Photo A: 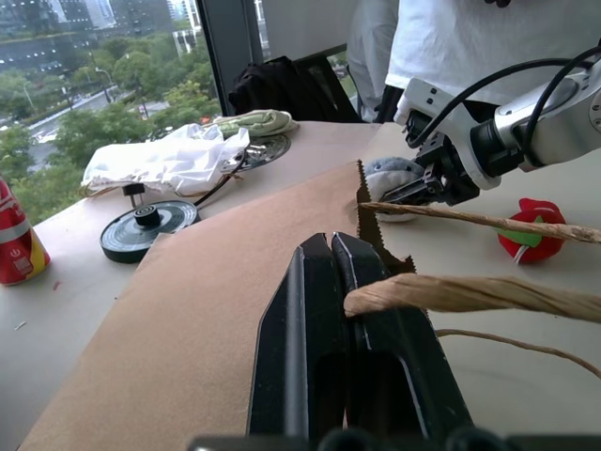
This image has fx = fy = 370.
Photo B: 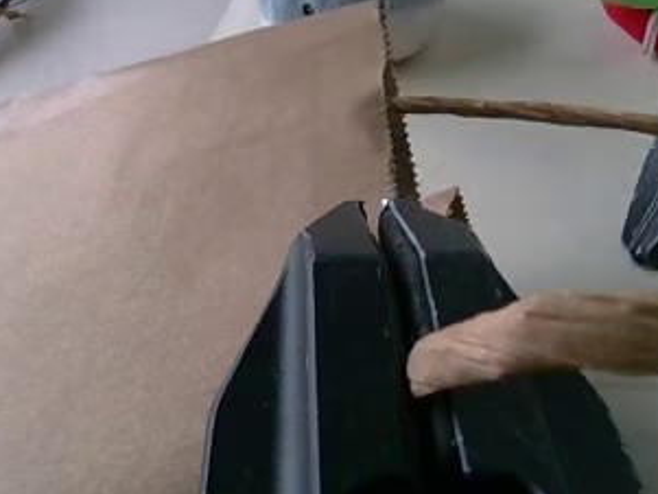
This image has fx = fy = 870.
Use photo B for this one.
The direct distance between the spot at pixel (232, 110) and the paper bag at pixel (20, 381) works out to 6.6 centimeters.
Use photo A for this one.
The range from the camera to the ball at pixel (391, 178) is 33.7 centimeters.
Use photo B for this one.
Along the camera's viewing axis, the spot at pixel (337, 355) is 6.5 centimeters out.
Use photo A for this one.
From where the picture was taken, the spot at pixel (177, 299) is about 16.1 centimeters away.
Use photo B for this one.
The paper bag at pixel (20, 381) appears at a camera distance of 13.9 centimeters.
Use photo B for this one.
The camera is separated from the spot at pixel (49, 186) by 18.0 centimeters.
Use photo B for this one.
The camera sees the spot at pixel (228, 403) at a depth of 6.6 centimeters.
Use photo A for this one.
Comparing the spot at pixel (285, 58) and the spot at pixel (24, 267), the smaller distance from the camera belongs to the spot at pixel (24, 267).
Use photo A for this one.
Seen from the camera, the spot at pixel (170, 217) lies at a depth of 44.3 centimeters.
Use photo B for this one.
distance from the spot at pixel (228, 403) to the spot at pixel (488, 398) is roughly 1.9 centimeters
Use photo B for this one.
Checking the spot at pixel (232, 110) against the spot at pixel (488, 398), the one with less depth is the spot at pixel (488, 398).
